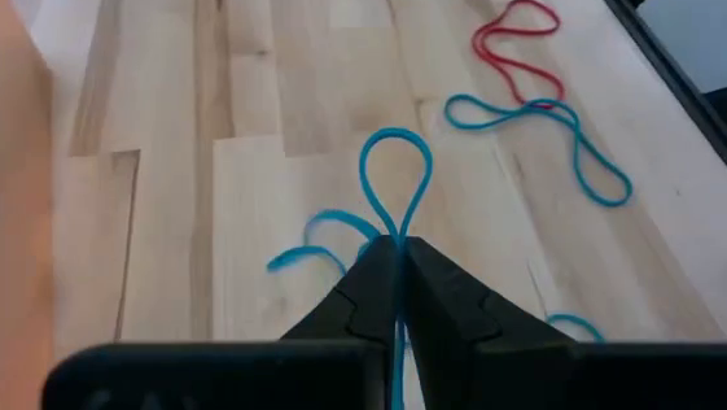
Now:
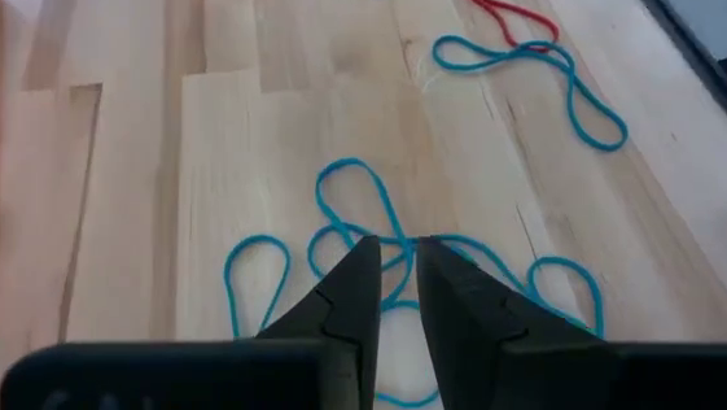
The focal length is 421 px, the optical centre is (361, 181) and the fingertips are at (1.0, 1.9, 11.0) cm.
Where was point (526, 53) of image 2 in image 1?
[534, 111]
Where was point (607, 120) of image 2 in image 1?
[612, 176]
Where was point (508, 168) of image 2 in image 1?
[518, 226]
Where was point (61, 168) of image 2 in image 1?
[106, 232]
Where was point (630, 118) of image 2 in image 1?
[635, 175]
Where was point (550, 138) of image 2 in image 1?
[557, 195]
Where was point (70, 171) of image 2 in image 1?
[114, 236]
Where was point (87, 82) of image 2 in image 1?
[126, 148]
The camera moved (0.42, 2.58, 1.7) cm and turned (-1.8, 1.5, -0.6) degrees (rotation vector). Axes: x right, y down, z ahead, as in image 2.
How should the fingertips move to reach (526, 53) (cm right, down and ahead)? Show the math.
Same point in image 1: (534, 111)
Lens distortion: small
Without the rotation = (534, 111) rotated by (1.8, -1.5, 0.6) degrees = (523, 100)
Parallax in y = 100 − 53 = 47 px
Pixels from centre = 100 − 181 = -81 px
Depth = (focal length × move down − pixels from centre × move ahead) / parallax = (421 × 2.58 − (-81) × 1.7) / 47 = (1086.18 − (-137.7)) / 47 = 1223.88 / 47 = 26.0 cm
Right of the camera = (x − centre x) × depth / focal length = (526 − 361) × 26.0 / 421 = 10.2 cm
Down from the camera = (y − centre y) × depth / focal length = (53 − 181) × 26.0 / 421 = -7.9 cm
From the fingertips = (right, down, depth) − fingertips = (10.2, -7.9, 26.0) − (1.0, 1.9, 11.0) = (9.2, -9.8, 15.0) cm
Between the fingers? no
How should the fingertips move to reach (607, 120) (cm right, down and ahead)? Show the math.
Same point in image 1: (612, 176)
Lens distortion: small
Without the rotation = (612, 176) rotated by (1.8, -1.5, 0.6) degrees = (598, 165)
Parallax in y = 165 − 120 = 45 px
Pixels from centre = 165 − 181 = -16 px
Depth = (focal length × move down − pixels from centre × move ahead) / parallax = (421 × 2.58 − (-16) × 1.7) / 45 = (1086.18 − (-27.2)) / 45 = 1113.38 / 45 = 24.7 cm
Right of the camera ≈ 14.6 cm
Down from the camera ≈ -3.7 cm
From the fingertips = (right, down, depth) − fingertips = (14.6, -3.7, 24.7) − (1.0, 1.9, 11.0) = (13.6, -5.6, 13.7) cm
Between the fingers? no
